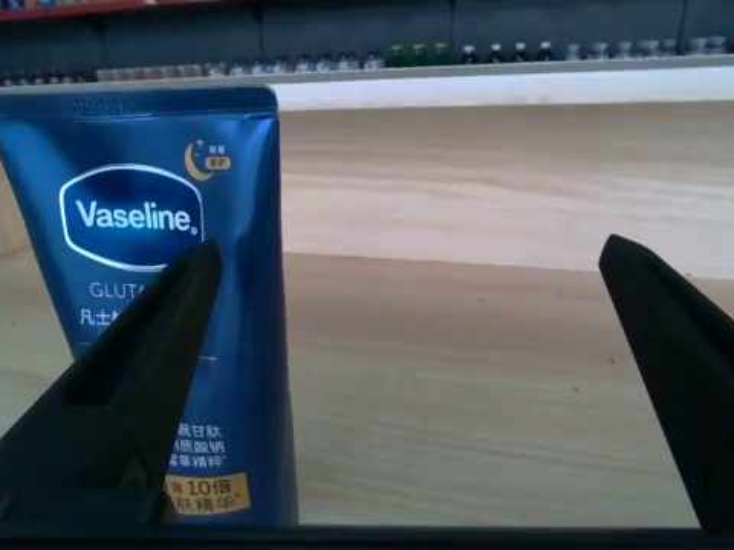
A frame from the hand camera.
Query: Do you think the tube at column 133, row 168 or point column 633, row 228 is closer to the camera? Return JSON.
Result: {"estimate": "tube at column 133, row 168"}
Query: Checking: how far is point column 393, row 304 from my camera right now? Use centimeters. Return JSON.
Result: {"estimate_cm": 41.4}
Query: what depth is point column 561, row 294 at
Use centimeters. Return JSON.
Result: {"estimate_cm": 40.9}
